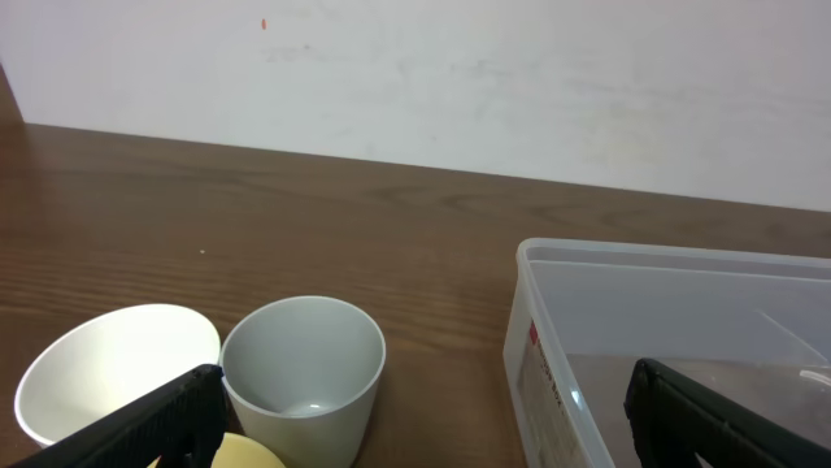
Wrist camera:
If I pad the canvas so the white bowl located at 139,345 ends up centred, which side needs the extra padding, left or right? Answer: left
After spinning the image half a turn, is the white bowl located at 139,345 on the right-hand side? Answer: yes
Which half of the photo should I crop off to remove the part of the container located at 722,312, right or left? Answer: right
